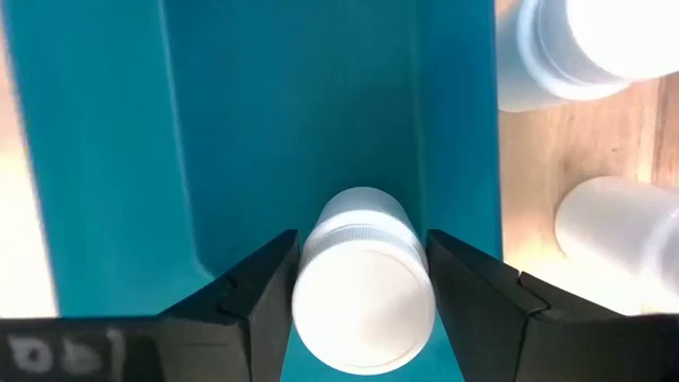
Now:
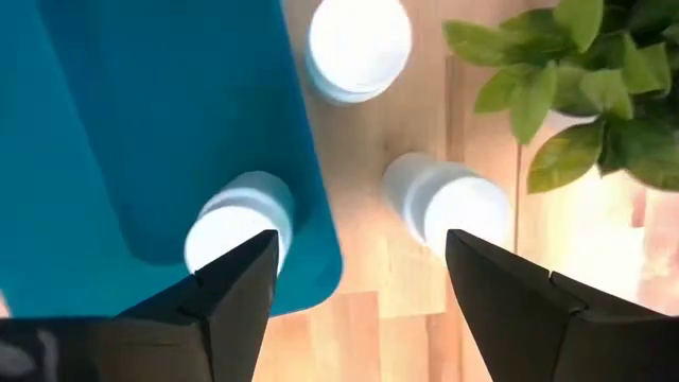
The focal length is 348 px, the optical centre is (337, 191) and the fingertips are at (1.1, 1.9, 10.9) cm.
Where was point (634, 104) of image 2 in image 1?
out of view
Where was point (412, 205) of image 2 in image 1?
[664, 250]
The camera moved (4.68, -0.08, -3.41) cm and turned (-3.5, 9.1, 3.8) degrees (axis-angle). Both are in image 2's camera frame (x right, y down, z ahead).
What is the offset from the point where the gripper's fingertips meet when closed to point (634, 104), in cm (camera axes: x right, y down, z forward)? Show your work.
In image 1: out of view, so can't triangulate
Depth ≈ 10.4 cm
Right of the camera = (x − centre x) × depth / focal length = (634 − 337) × 10.4 / 348 = 8.9 cm
Down from the camera = (y − centre y) × depth / focal length = (104 − 191) × 10.4 / 348 = -2.6 cm
From the fingertips = (right, down, depth) − fingertips = (8.9, -2.6, 10.4) − (1.1, 1.9, 10.9) = (7.8, -4.5, -0.5) cm
If I closed now, would that point be between the fingertips? no
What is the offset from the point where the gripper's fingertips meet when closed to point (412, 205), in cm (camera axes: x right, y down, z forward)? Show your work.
In image 1: (664, 250)
Lens distortion: small
With the camera's turn undone = (664, 250) rotated by (3.5, -9.1, -3.8) degrees = (573, 205)
Disparity in x = 573 − 412 = 161 px
Pixels from centre = 573 − 337 = 236 px
Depth = (focal length × move right − pixels from centre × move ahead) / disparity = (348 × 4.68 − 236 × (-3.41)) / 161 = (1628.64 − (-804.76)) / 161 = 2433.4 / 161 = 15.1 cm
Right of the camera = (x − centre x) × depth / focal length = (412 − 337) × 15.1 / 348 = 3.3 cm
Down from the camera = (y − centre y) × depth / focal length = (205 − 191) × 15.1 / 348 = 0.6 cm
From the fingertips = (right, down, depth) − fingertips = (3.3, 0.6, 15.1) − (1.1, 1.9, 10.9) = (2.2, -1.3, 4.2) cm
If I closed now, would that point be between the fingertips? no
